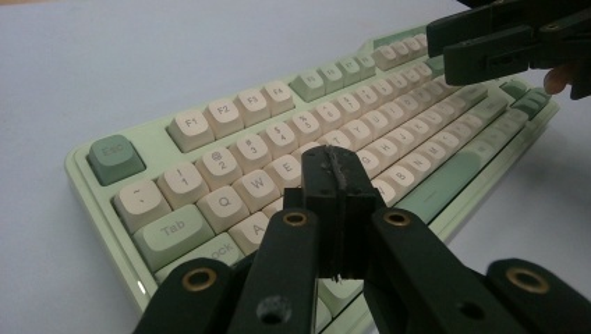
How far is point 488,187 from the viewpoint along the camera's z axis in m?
0.19

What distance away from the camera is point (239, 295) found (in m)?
0.06

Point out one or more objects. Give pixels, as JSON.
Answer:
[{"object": "key", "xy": [257, 230]}]

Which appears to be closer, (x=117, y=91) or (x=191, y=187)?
(x=191, y=187)

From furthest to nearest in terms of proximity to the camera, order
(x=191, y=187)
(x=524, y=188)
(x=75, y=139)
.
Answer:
(x=524, y=188) → (x=75, y=139) → (x=191, y=187)

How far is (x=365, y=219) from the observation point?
0.08m

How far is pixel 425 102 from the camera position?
222mm

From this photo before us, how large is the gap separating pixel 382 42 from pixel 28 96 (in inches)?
10.61

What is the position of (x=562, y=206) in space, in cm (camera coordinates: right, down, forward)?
(20.1, 3.0, 22.6)

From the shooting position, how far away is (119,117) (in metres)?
0.20

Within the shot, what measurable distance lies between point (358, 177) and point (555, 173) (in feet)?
0.84

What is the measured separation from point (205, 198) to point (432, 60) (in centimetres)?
22.7

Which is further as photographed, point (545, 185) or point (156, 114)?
point (545, 185)

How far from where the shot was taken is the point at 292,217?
0.07m

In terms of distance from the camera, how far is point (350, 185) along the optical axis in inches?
3.23

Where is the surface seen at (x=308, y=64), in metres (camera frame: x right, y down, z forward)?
(0.012, -0.096, 0.281)

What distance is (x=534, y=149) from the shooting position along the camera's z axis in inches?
10.38

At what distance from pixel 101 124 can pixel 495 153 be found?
0.27 m
